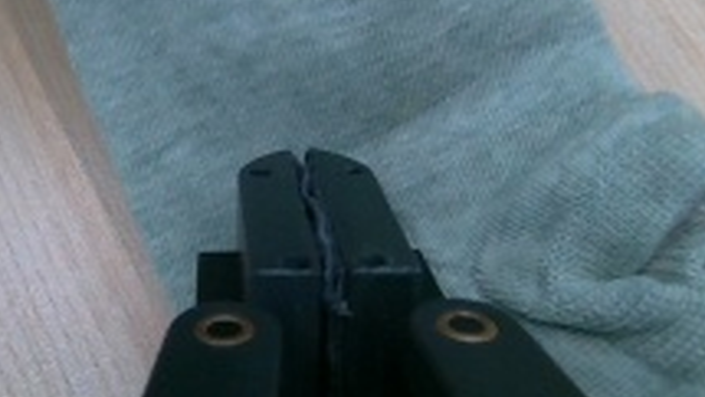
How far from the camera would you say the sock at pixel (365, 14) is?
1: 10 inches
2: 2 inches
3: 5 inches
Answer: 3
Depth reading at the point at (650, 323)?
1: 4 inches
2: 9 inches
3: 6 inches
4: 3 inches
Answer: 1
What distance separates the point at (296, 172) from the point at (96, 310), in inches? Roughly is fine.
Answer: 2 inches.
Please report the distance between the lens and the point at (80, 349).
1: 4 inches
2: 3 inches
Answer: 1
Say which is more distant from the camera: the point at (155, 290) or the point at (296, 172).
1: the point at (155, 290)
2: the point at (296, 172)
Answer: 1
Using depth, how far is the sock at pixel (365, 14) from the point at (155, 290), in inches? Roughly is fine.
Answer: 2 inches.
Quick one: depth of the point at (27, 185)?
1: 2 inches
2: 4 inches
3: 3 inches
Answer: 2
